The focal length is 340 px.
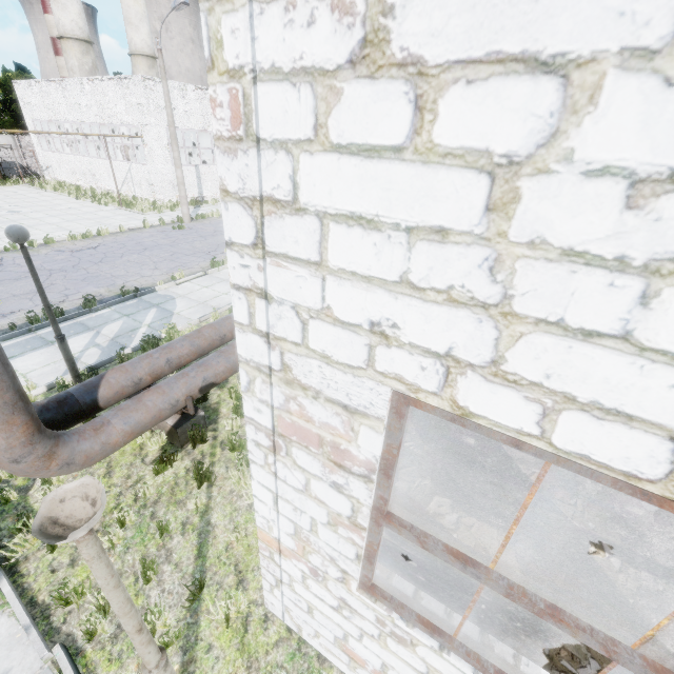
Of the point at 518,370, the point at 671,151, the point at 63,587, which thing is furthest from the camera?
the point at 63,587

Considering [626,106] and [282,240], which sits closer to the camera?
[626,106]

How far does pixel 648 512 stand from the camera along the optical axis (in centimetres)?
511

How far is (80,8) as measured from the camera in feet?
105

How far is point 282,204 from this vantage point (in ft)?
5.29

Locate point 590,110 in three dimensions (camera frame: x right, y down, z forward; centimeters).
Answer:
(71, -64, 95)

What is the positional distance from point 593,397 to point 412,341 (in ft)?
2.31

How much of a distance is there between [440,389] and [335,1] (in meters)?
1.54

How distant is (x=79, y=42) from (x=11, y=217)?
2556 centimetres

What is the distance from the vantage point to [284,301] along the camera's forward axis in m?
1.87

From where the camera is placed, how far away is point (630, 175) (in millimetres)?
958

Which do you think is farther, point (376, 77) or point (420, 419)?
point (420, 419)

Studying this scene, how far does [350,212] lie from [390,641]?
342cm

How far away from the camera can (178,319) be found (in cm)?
1034

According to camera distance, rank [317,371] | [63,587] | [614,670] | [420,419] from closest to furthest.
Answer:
[317,371]
[614,670]
[63,587]
[420,419]

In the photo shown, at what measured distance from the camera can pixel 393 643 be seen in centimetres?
282

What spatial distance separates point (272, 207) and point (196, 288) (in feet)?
39.3

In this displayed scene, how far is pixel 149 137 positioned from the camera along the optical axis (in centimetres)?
2342

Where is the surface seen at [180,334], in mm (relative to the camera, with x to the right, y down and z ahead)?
(-4456, -75, 9602)

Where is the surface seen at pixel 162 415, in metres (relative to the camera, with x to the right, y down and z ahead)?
(-2.84, 1.28, 5.50)

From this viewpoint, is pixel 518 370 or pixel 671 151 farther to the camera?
pixel 518 370

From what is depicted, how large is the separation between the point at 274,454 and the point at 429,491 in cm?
314

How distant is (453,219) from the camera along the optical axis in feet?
4.09
